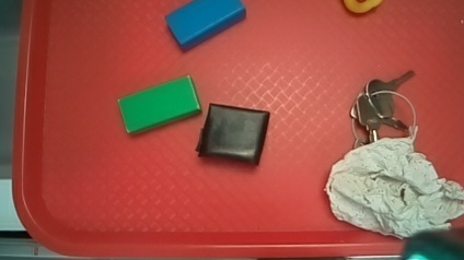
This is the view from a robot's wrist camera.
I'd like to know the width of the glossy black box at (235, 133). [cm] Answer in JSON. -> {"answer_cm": 4.7}
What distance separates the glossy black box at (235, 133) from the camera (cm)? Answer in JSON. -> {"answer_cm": 27.2}
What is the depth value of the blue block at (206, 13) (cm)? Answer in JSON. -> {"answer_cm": 28.8}
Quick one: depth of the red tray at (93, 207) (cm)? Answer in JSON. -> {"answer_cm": 28.5}
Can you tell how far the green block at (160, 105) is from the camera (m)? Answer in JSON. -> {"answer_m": 0.281}
